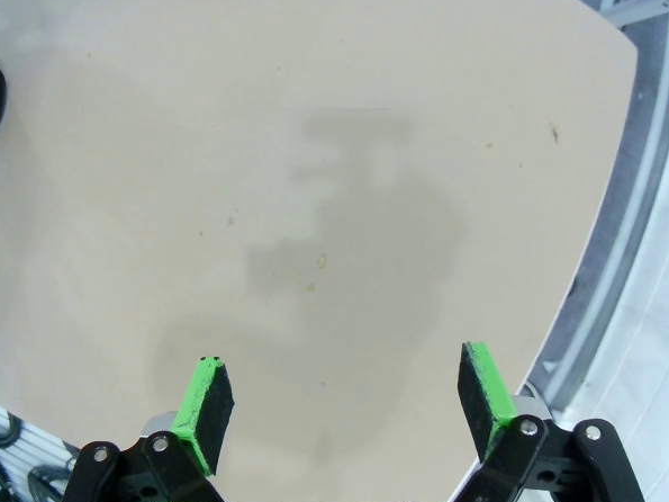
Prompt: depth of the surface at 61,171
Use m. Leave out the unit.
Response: 0.29

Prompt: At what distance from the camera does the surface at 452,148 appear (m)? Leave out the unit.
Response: 0.31

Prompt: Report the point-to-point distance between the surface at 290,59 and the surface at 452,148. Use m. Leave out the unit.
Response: 0.15

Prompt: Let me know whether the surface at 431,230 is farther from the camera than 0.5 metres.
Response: no

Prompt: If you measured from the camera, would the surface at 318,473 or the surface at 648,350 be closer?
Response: surface at 318,473

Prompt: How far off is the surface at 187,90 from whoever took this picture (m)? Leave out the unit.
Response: 0.29

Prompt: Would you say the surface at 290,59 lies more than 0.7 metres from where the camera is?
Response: no

